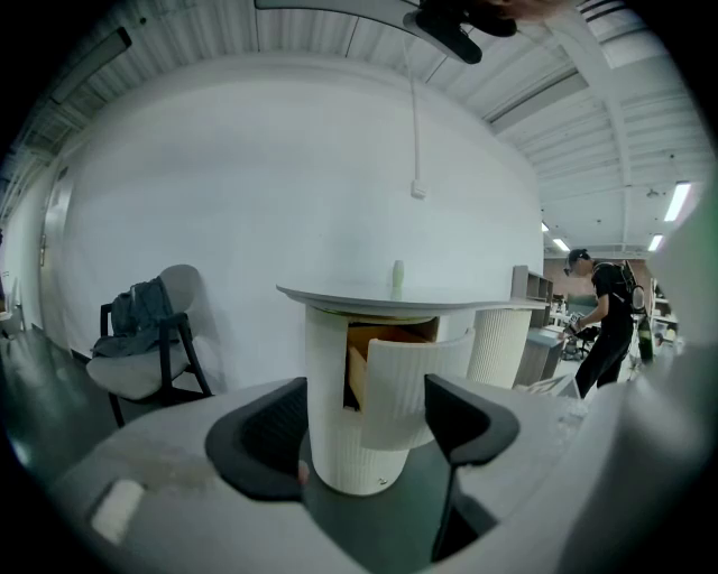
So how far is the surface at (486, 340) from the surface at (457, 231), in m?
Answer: The real-world distance between the surface at (486, 340) and the surface at (457, 231) is approximately 0.705 m.
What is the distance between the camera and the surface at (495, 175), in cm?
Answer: The surface at (495, 175) appears at a camera distance of 110.3 cm.
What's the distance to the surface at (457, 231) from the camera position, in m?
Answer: The distance from the camera to the surface at (457, 231) is 0.996 m.
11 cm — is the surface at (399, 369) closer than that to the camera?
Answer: No
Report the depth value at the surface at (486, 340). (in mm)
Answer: Relative to the camera, the surface at (486, 340) sits at a depth of 673 mm.
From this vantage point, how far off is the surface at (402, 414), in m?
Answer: Relative to the camera, the surface at (402, 414) sits at a depth of 0.229 m.
